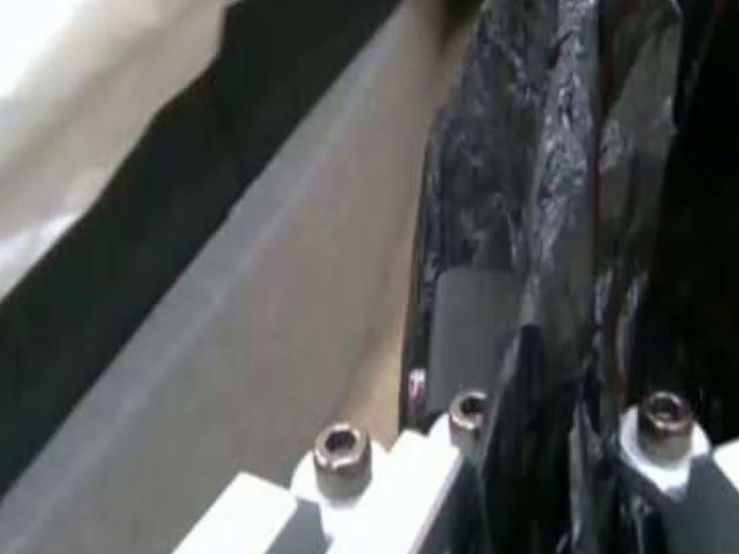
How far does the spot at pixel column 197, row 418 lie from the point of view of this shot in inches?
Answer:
19.0 inches
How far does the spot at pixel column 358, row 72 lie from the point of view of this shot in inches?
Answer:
27.1 inches
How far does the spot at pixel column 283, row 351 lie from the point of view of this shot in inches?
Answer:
21.9 inches
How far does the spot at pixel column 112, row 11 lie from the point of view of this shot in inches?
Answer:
14.7 inches
